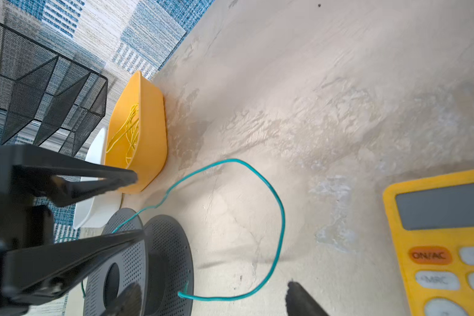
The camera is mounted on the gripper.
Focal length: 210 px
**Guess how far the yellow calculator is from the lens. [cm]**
11.0 cm

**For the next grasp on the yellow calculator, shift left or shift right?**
right

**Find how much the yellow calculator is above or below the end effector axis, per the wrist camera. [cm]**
up: 0.6 cm

